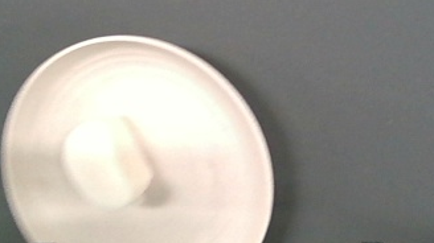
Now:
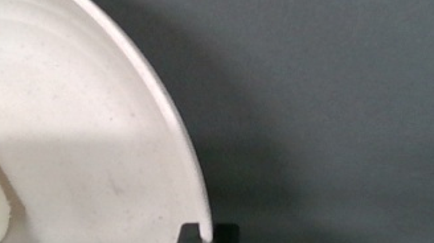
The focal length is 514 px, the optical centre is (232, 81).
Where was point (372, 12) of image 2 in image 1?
[336, 86]
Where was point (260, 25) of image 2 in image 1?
[276, 91]
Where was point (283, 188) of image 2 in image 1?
[290, 179]
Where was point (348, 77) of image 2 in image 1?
[324, 119]
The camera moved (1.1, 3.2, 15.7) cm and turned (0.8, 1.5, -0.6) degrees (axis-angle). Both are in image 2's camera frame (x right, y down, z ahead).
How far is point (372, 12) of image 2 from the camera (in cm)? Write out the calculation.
In image 1: (336, 86)
Lens distortion: small
Corrected for the turn = (336, 86) rotated by (-0.8, -1.5, 0.6) degrees = (322, 94)
Parallax in y = 94 - 12 = 82 px
Pixels from centre = 94 - 81 = 13 px
Depth = (focal length * move down - pixels from centre * move ahead) / parallax = (514 * 3.2 - 13 * 15.7) / 82 = (1644.8 - 204.1) / 82 = 1440.7 / 82 = 17.6 cm
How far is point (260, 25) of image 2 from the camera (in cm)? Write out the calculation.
In image 1: (276, 91)
Lens distortion: small
Corrected for the turn = (276, 91) rotated by (-0.8, -1.5, 0.6) degrees = (262, 99)
Parallax in y = 99 - 25 = 74 px
Pixels from centre = 99 - 81 = 18 px
Depth = (focal length * move down - pixels from centre * move ahead) / parallax = (514 * 3.2 - 18 * 15.7) / 74 = (1644.8 - 282.6) / 74 = 1362.2 / 74 = 18.4 cm
